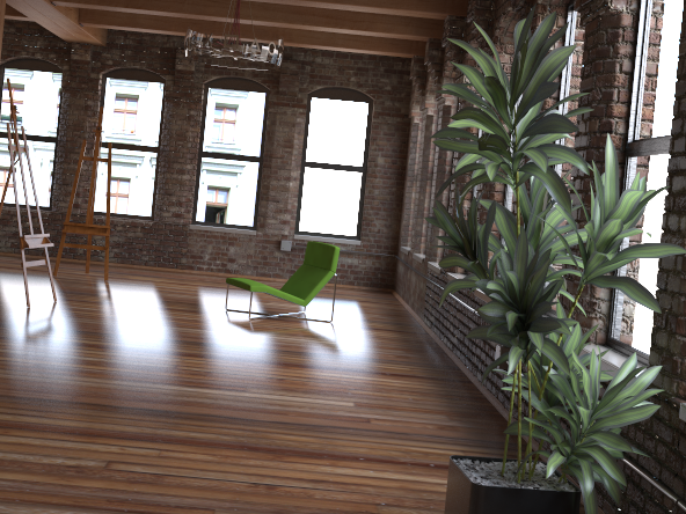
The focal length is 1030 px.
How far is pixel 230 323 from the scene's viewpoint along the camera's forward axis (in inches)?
385

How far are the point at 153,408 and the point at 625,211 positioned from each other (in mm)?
3281

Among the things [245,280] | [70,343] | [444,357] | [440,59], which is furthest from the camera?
[440,59]

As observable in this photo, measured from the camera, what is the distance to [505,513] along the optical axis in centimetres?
390

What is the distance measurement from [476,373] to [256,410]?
231 cm

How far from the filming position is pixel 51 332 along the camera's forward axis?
820 centimetres

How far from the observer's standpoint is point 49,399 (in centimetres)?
587

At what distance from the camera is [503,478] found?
4.14 m

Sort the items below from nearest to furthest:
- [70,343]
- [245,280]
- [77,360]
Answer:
[77,360] < [70,343] < [245,280]

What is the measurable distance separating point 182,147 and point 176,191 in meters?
0.63

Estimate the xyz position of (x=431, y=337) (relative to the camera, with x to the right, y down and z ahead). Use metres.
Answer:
(0.87, 0.79, 10.26)

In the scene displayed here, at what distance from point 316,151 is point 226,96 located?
1.52 metres

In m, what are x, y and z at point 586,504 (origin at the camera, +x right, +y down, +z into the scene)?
(0.90, 0.91, 3.89)

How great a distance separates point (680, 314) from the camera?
3969 mm

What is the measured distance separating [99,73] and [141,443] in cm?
1009

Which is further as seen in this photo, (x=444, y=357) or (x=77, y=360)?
(x=444, y=357)

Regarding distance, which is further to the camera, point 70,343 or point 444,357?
point 444,357

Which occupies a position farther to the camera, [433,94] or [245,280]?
[433,94]

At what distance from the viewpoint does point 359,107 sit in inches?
578

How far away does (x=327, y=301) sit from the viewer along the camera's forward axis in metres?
12.6

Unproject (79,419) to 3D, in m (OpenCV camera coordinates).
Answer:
(-1.41, 0.87, 5.49)

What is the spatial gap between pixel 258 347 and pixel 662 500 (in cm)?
490

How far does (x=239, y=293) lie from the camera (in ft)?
41.1
